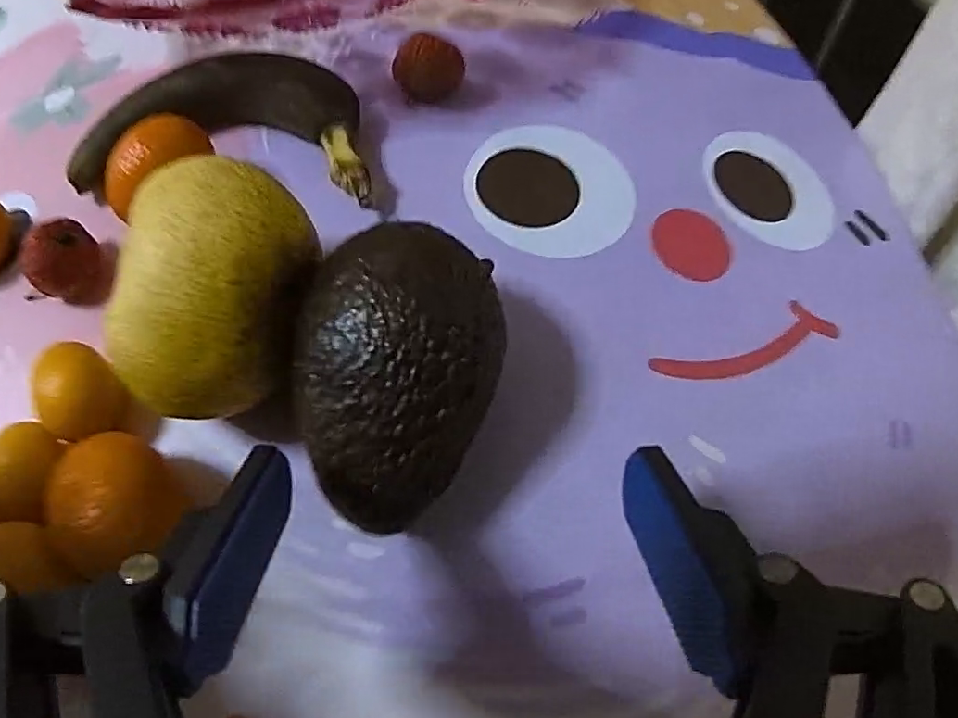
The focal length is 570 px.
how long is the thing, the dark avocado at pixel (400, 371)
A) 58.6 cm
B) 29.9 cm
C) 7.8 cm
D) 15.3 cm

C

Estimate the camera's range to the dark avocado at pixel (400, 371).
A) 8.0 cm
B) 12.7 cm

B

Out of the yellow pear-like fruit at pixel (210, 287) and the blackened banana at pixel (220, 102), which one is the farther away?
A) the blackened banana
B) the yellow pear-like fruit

A

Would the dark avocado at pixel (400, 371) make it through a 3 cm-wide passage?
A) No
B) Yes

A

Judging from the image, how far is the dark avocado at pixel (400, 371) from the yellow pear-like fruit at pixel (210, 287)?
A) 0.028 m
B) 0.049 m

B

